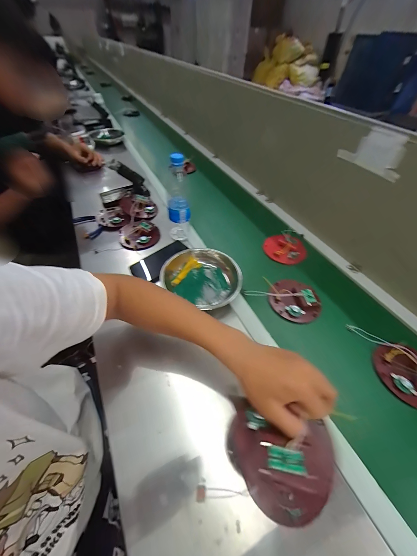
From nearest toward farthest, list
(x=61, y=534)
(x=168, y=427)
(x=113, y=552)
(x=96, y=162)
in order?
(x=61, y=534), (x=113, y=552), (x=168, y=427), (x=96, y=162)

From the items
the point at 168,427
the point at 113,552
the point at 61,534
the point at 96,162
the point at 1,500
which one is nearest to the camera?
the point at 1,500

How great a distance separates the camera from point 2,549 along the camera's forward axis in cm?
23.4

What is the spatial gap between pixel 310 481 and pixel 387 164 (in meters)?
0.587

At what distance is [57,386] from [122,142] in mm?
1196

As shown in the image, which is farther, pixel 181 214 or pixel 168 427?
pixel 168 427

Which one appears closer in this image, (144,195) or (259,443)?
(259,443)

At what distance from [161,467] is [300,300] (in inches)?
26.82

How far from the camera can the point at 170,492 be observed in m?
0.629

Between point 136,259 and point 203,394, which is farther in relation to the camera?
point 203,394

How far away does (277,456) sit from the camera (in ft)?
0.778

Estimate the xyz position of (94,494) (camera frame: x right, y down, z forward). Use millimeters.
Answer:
(-200, 380, 371)

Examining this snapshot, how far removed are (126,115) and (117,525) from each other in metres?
2.087

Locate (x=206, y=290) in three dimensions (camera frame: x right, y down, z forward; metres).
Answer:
(-0.005, 0.030, 0.522)

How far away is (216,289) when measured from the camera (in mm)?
520

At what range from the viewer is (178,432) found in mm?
731

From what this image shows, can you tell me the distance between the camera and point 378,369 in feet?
1.367

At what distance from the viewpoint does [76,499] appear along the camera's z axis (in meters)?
0.316

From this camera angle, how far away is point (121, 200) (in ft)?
2.366

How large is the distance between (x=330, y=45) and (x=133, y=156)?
109.2 cm

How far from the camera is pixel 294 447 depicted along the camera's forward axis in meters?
0.243

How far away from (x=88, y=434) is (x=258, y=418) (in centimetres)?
32.7

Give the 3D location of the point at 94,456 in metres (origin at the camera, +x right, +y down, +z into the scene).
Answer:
(-0.204, 0.320, 0.379)
